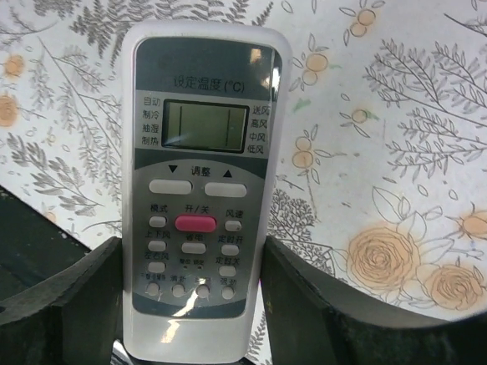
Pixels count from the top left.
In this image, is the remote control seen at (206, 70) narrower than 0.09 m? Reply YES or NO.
YES
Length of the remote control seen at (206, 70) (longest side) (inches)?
5.0 in, roughly.
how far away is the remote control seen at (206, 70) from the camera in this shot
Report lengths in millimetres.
110 mm, roughly.
